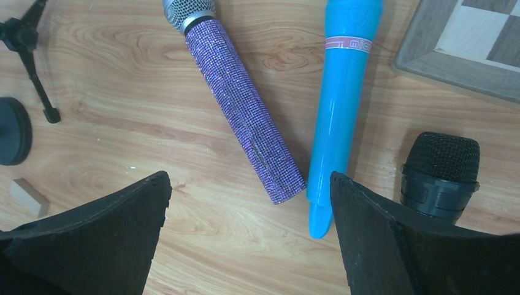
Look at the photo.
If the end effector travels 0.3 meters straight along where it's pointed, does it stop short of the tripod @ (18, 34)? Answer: no
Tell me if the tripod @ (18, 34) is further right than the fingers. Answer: no
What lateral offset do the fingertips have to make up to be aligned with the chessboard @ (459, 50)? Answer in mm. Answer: 152 right
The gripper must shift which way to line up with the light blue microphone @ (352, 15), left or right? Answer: right
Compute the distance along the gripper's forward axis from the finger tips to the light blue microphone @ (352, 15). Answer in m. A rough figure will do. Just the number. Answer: 0.12
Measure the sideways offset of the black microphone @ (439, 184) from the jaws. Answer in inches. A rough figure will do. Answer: 5 right
